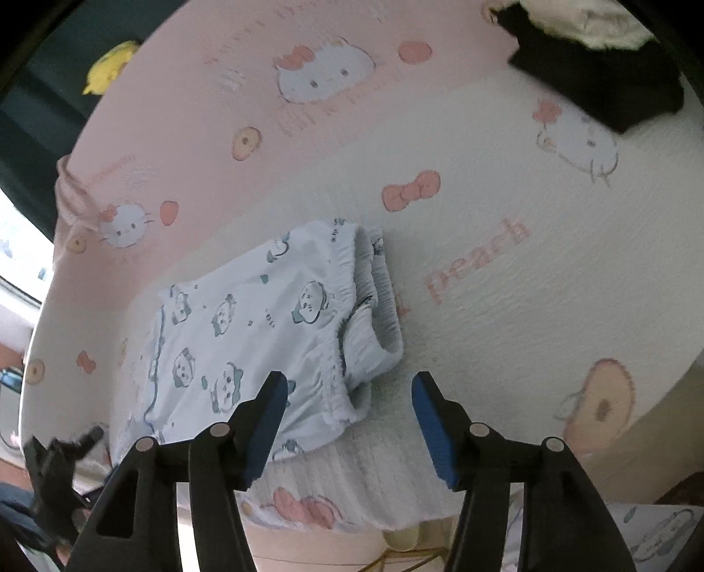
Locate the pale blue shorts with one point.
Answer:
(247,333)

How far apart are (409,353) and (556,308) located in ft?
0.28

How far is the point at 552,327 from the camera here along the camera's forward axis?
4.26 inches

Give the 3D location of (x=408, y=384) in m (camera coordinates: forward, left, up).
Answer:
(0.137, -0.030, -0.047)

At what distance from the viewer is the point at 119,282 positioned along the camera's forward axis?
475mm

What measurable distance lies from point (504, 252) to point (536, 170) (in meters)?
0.08

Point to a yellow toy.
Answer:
(109, 67)

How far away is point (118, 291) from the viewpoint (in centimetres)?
47.5

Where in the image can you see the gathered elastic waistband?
(374,308)

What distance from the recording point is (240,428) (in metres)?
0.07

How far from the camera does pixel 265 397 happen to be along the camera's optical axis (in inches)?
3.68

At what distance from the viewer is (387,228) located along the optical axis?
183 millimetres

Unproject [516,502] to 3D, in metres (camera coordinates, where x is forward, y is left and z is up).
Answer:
(0.082, -0.078, -0.097)

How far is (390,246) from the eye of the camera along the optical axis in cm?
17.6

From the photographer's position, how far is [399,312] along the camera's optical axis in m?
0.15
